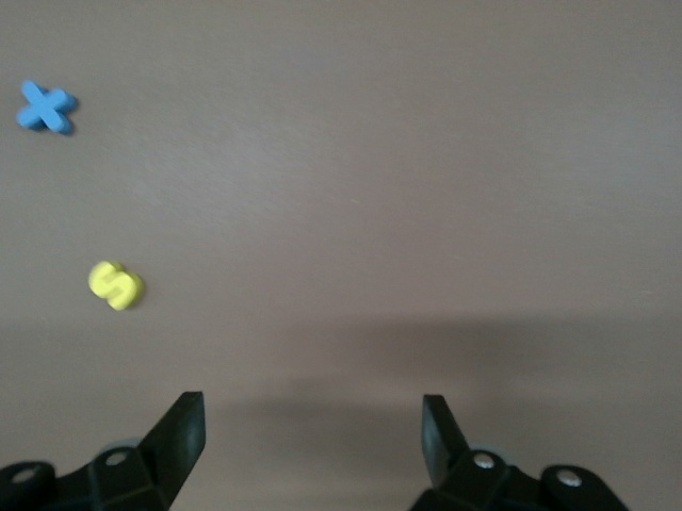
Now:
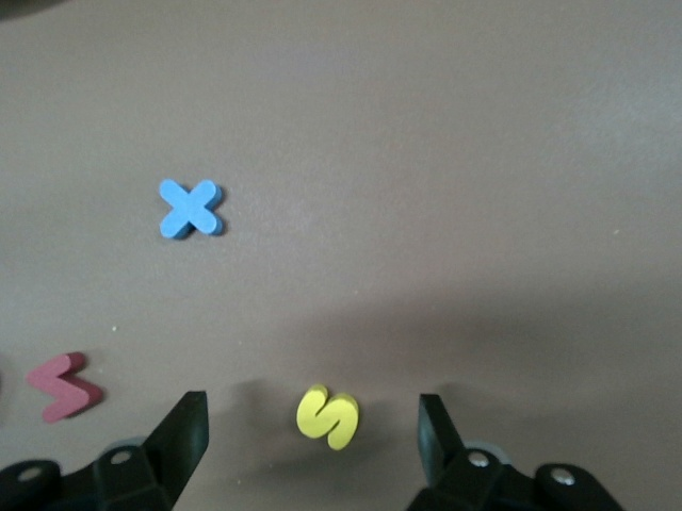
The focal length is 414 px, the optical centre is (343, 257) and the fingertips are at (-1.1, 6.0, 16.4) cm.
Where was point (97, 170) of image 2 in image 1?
out of view
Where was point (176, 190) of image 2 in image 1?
[35, 90]
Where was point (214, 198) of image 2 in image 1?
[66, 105]
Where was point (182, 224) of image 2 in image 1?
[36, 119]
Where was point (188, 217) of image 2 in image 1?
[40, 115]
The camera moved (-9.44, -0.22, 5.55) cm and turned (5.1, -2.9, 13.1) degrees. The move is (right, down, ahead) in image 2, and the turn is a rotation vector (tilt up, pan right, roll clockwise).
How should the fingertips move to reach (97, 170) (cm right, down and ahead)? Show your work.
Match in image 1: out of view, so can't triangulate
Depth ≈ 18.4 cm
Right of the camera ≈ -11.1 cm
Down from the camera ≈ -3.9 cm
From the fingertips = (right, down, depth) − fingertips = (-11.1, -3.9, 18.4) − (-1.1, 6.0, 16.4) = (-10.0, -9.9, 2.0) cm
Between the fingers? no
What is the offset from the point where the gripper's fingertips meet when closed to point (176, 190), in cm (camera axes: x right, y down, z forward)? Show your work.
Match in image 1: (35, 90)
Lens distortion: small
Corrected for the turn = (35, 90) rotated by (-5.1, 2.9, -13.1) degrees = (49, 203)
Disparity in x = 49 − 176 = -127 px
Pixels from centre = 49 − 343 = -294 px
Depth = (focal length × move right − pixels from centre × move ahead) / disparity = (414 × (-9.44) − (-294) × 5.55) / (-127) = (-3908.16 − (-1631.7)) / (-127) = -2276.46 / (-127) = 17.9 cm
Right of the camera = (x − centre x) × depth / focal length = (176 − 343) × 17.9 / 414 = -7.2 cm
Down from the camera = (y − centre y) × depth / focal length = (190 − 257) × 17.9 / 414 = -2.9 cm
From the fingertips = (right, down, depth) − fingertips = (-7.2, -2.9, 17.9) − (-1.1, 6.0, 16.4) = (-6.1, -8.9, 1.5) cm
Between the fingers? no
